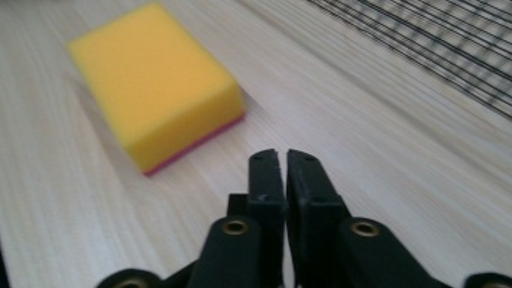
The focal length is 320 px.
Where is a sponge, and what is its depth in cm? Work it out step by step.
Pixel: (155, 82)
Edges: (103, 111), (206, 49)
Span in pixels = sqrt((206 - 103)**2 + (111 - 49)**2) = 120 px
Actual span ~ 6.9 cm
Distance = focal length * actual span / span in pixels = 320 * 6.9 / 120 = 18.4 cm
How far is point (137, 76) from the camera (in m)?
0.186
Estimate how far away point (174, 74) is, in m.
0.182
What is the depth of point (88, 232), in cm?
16.9
